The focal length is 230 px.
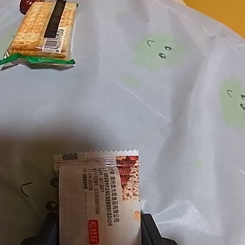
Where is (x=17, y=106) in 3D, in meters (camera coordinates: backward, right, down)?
(-0.149, -0.074, -0.014)

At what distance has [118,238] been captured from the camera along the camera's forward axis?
9.7 cm

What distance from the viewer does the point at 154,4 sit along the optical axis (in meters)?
0.276

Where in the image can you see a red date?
[30, 1]

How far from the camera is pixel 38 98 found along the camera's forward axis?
156mm

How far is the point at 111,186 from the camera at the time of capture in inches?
4.30

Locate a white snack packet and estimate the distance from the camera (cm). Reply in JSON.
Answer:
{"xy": [100, 234], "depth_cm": 9.6}

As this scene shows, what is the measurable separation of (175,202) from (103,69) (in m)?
0.118

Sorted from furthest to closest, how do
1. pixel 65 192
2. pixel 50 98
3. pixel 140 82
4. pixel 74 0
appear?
pixel 74 0, pixel 140 82, pixel 50 98, pixel 65 192

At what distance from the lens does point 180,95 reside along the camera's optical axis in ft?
0.602

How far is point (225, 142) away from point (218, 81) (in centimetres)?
7.1

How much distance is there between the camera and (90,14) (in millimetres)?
236

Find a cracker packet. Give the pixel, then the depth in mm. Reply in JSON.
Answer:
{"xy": [43, 32], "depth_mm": 178}

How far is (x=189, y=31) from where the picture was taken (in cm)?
25.1

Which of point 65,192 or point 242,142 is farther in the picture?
point 242,142

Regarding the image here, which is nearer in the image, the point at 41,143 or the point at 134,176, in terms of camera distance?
the point at 134,176

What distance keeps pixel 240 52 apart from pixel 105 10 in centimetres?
17.3

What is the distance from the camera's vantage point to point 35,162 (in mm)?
128

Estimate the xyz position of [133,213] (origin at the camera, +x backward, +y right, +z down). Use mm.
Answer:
(-104, 6, 44)

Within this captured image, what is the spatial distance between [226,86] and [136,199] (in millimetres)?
158
